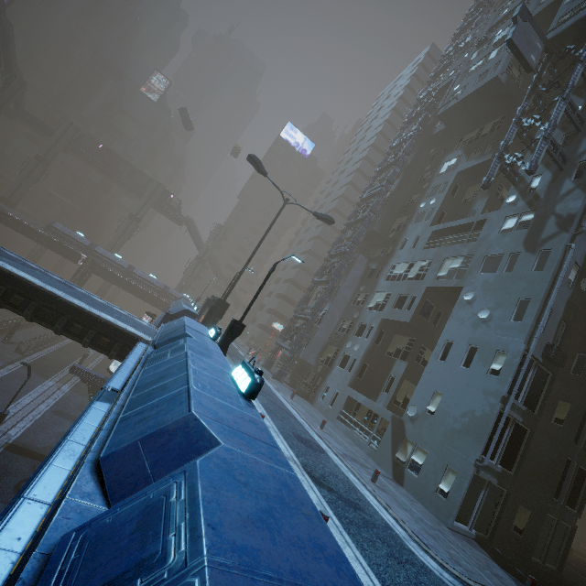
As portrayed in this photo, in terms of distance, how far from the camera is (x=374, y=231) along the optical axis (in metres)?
30.4

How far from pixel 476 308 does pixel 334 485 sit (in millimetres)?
12824

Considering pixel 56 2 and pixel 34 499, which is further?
pixel 56 2

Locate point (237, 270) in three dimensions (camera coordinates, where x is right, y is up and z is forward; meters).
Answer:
(-14.30, 5.79, 75.62)

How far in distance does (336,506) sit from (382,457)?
975 cm

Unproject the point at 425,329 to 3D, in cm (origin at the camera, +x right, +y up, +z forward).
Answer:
(960, -262, 2127)

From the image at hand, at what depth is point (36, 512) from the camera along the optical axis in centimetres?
360

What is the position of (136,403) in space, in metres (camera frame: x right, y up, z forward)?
(-2.14, -1.51, 4.02)

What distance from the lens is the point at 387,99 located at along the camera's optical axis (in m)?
63.8

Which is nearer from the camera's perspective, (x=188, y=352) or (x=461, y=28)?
(x=188, y=352)

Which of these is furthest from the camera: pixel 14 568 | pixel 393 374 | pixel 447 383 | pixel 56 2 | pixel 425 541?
pixel 56 2

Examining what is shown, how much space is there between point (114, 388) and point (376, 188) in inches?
1294

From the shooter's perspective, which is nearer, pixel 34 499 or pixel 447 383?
pixel 34 499

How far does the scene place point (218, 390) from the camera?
4.50 meters

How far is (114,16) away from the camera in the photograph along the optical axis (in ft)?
247

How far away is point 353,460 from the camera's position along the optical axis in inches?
567

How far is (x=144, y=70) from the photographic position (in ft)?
229

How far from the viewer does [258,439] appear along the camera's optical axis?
3455 millimetres

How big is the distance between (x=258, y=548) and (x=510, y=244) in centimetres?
2073

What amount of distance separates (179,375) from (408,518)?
10.9 meters

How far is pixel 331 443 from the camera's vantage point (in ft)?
49.7

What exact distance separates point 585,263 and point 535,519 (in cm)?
1325

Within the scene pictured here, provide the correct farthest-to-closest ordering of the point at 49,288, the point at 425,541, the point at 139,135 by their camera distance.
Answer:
the point at 139,135 > the point at 49,288 > the point at 425,541
